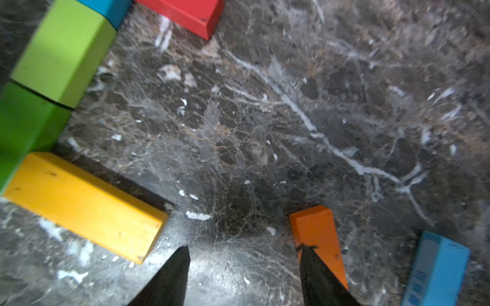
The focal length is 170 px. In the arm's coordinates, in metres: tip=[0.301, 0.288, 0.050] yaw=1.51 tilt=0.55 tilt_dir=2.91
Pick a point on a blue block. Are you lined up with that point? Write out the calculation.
Blue block: at (441, 259)
Where the gripper would land: (238, 231)
Offset right in the picture ≈ 0.162 m
Offset up in the picture ≈ -0.020 m
Picture right, in the arm's axes = (cos(yaw), sin(yaw)) = (cos(1.51), sin(1.51)) = (0.061, 0.998)
Picture up, in the arm's axes = (-sin(yaw), cos(yaw)) = (-0.998, 0.061)
Move = offset right × picture right + offset up × picture up = 0.162 × (0.061, 0.998) + (-0.020) × (-0.998, 0.061) = (0.030, 0.160) m
New position = tip + move = (0.301, 0.288) + (0.030, 0.160) = (0.331, 0.448) m
Distance to move = √(0.030² + 0.160²) = 0.163 m
Lined up (within 0.02 m)? 0.163 ≥ 0.02, so no
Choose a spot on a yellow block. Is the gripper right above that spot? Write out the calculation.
Yellow block: at (50, 187)
Where the gripper would land: (238, 231)
Offset right in the picture ≈ -0.119 m
Offset up in the picture ≈ 0.032 m
Picture right, in the arm's axes = (cos(yaw), sin(yaw)) = (cos(1.51), sin(1.51)) = (0.061, 0.998)
Picture up, in the arm's axes = (-sin(yaw), cos(yaw)) = (-0.998, 0.061)
Move = offset right × picture right + offset up × picture up = -0.119 × (0.061, 0.998) + 0.032 × (-0.998, 0.061) = (-0.039, -0.117) m
New position = tip + move = (0.301, 0.288) + (-0.039, -0.117) = (0.262, 0.171) m
Distance to move = √((-0.039)² + (-0.117)²) = 0.123 m
Lined up (within 0.02 m)? 0.123 ≥ 0.02, so no
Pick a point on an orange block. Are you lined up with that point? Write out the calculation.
Orange block: at (312, 222)
Where the gripper would land: (238, 231)
Offset right in the picture ≈ 0.053 m
Offset up in the picture ≈ 0.009 m
Picture right, in the arm's axes = (cos(yaw), sin(yaw)) = (cos(1.51), sin(1.51)) = (0.061, 0.998)
Picture up, in the arm's axes = (-sin(yaw), cos(yaw)) = (-0.998, 0.061)
Move = offset right × picture right + offset up × picture up = 0.053 × (0.061, 0.998) + 0.009 × (-0.998, 0.061) = (-0.006, 0.053) m
New position = tip + move = (0.301, 0.288) + (-0.006, 0.053) = (0.295, 0.341) m
Distance to move = √((-0.006)² + 0.053²) = 0.053 m
Lined up (within 0.02 m)? 0.053 ≥ 0.02, so no
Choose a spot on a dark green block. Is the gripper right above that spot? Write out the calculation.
Dark green block: at (39, 124)
Where the gripper would land: (238, 231)
Offset right in the picture ≈ -0.126 m
Offset up in the picture ≈ 0.068 m
Picture right, in the arm's axes = (cos(yaw), sin(yaw)) = (cos(1.51), sin(1.51)) = (0.061, 0.998)
Picture up, in the arm's axes = (-sin(yaw), cos(yaw)) = (-0.998, 0.061)
Move = offset right × picture right + offset up × picture up = -0.126 × (0.061, 0.998) + 0.068 × (-0.998, 0.061) = (-0.076, -0.122) m
New position = tip + move = (0.301, 0.288) + (-0.076, -0.122) = (0.225, 0.166) m
Distance to move = √((-0.076)² + (-0.122)²) = 0.144 m
Lined up (within 0.02 m)? 0.144 ≥ 0.02, so no
